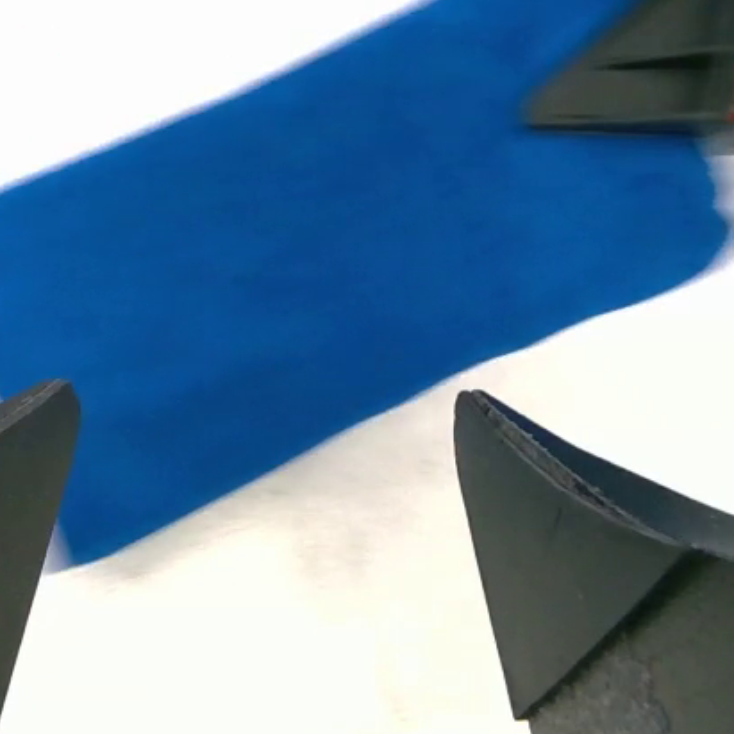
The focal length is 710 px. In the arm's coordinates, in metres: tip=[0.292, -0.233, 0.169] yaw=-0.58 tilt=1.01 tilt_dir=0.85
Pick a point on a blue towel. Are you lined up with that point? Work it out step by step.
Blue towel: pixel (256, 274)
Going straight down, the gripper lands at: (201, 398)
Offset right in the image: about 0.022 m
Offset up in the image: about 0.053 m
Image right, in the arm's axes = (cos(yaw), sin(yaw)) = (cos(-0.58), sin(-0.58)) = (0.836, -0.548)
Image up, in the arm's axes = (-sin(yaw), cos(yaw)) = (0.548, 0.836)
Move = offset right * image right + offset up * image up = 0.022 * (0.836, -0.548) + 0.053 * (0.548, 0.836) = (0.047, 0.032) m
New position = tip + move = (0.292, -0.233) + (0.047, 0.032) = (0.339, -0.201) m
Length of the move = sqrt(0.047^2 + 0.032^2) = 0.057 m
Lined up (within 0.02 m)? 0.057 >= 0.02, so no
